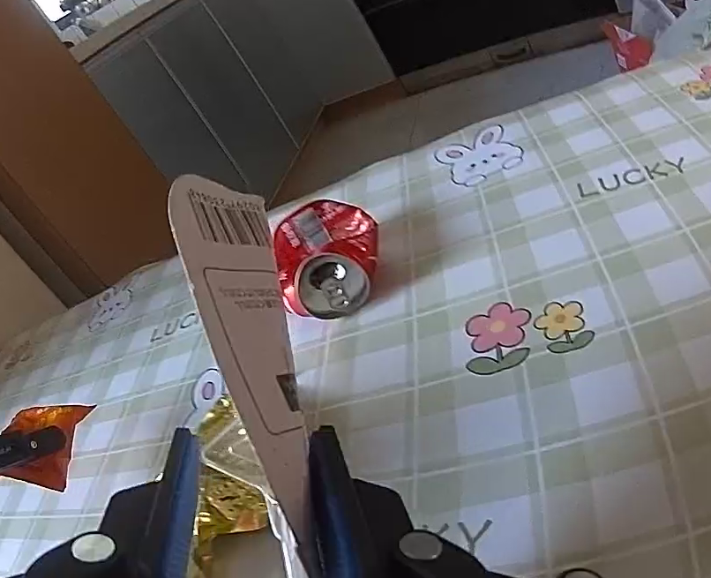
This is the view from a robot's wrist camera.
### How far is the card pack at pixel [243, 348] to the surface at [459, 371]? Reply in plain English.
That's roughly 9.3in.

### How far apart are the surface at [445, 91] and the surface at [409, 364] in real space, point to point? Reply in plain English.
It comes to 70.7in.

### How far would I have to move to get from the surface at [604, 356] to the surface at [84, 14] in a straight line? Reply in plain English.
Looks like 86.9in.

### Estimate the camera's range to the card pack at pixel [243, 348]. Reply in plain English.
It's roughly 3.9in from the lens.

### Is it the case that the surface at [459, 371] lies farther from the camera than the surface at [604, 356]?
yes

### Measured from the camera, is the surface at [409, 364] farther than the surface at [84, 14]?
no

